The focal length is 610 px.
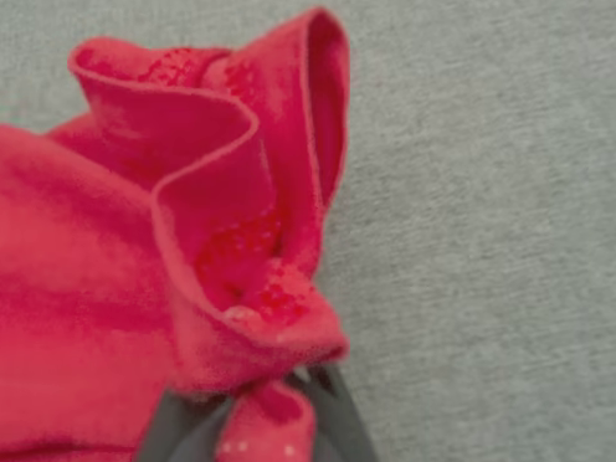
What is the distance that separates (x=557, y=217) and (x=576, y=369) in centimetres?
3.3

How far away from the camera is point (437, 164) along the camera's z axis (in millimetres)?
144

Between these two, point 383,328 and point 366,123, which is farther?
point 366,123

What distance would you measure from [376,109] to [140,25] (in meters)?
0.08

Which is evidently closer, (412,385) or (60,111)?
(412,385)

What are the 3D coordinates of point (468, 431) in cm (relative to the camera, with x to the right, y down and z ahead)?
(2.8, 3.5, 11.1)

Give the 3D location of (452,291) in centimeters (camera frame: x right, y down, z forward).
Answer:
(2.8, 1.2, 12.6)

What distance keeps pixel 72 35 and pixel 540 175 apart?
0.14m

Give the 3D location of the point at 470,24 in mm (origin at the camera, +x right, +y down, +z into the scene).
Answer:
(43, -55, 171)

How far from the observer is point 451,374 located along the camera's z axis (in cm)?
11.6

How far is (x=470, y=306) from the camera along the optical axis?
12.4cm

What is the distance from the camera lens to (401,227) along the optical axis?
5.28 inches

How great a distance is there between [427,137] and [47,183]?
0.09 meters

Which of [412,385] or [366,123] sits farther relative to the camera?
[366,123]

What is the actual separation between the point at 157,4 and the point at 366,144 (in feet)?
0.29

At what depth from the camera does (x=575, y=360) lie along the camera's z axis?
4.61 inches

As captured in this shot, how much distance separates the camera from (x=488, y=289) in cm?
12.6

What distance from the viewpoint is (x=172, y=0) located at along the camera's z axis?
189 millimetres

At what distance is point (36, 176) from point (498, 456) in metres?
0.10

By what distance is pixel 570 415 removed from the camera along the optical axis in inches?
4.40

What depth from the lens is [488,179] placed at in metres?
0.14
